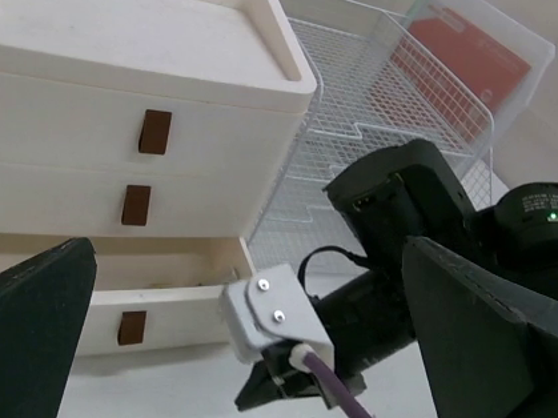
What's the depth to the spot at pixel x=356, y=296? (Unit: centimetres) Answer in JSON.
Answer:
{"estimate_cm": 33.8}
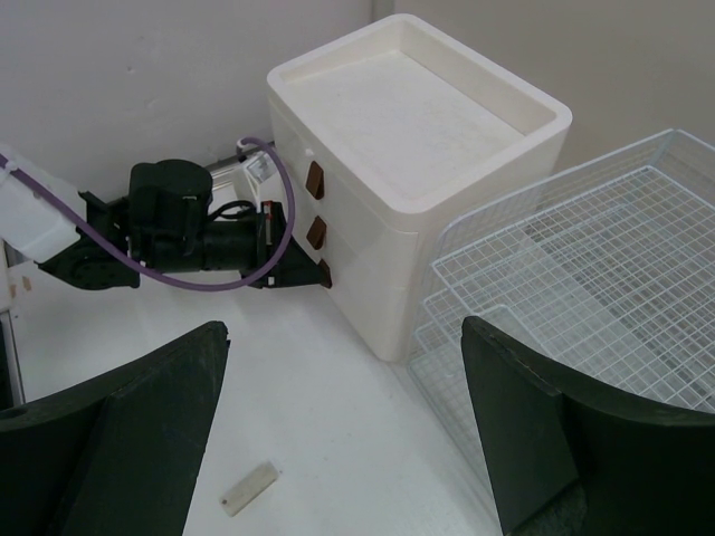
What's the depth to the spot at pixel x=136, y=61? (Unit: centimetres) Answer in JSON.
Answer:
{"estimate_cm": 65.9}
